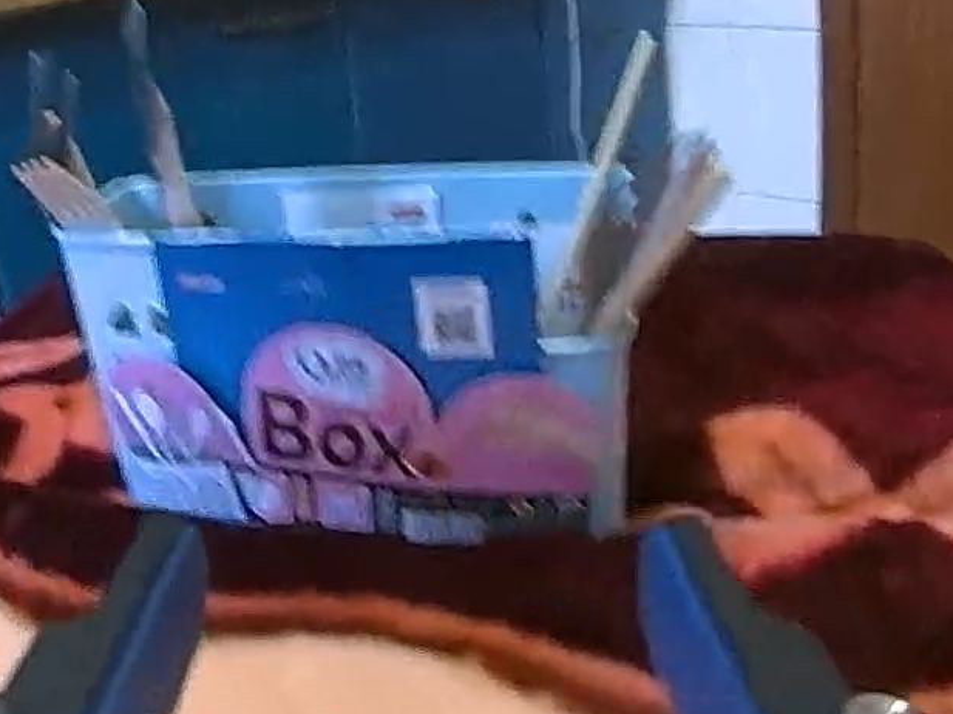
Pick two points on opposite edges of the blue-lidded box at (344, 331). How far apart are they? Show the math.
True span ≈ 12.7 cm
Edges: (339, 169), (352, 530)
Apparent span = √((352 − 339)² + (530 − 169)²) = 361 px
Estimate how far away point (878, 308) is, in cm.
44.5
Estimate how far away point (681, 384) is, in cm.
39.4
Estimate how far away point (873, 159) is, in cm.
142.8
